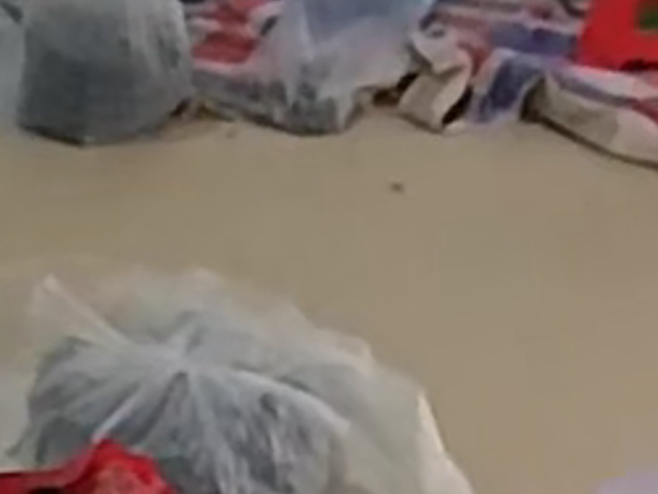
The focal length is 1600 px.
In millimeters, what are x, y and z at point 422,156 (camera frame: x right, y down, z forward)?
(132, -128, 2303)

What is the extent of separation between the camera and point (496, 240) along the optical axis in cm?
225.7

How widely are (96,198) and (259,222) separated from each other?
0.23 m

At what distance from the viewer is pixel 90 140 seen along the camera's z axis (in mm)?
2250

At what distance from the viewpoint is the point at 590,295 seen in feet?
7.34

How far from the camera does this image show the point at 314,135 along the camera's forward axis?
2.36 metres

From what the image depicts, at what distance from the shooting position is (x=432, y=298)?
2.22 meters

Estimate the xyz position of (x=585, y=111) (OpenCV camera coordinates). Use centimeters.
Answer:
(37.1, -19.6, 238.0)

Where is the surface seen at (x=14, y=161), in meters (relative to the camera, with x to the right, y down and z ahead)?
(-0.434, -0.119, 2.188)

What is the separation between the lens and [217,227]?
7.201 feet

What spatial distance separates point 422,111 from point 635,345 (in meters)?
0.50

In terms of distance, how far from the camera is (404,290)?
221.3cm

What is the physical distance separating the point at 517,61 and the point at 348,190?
0.41 metres

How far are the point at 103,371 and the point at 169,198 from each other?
1.02 metres

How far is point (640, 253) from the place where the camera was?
2263 mm

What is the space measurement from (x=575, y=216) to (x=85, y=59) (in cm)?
71.8

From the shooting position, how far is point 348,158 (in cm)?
228.9
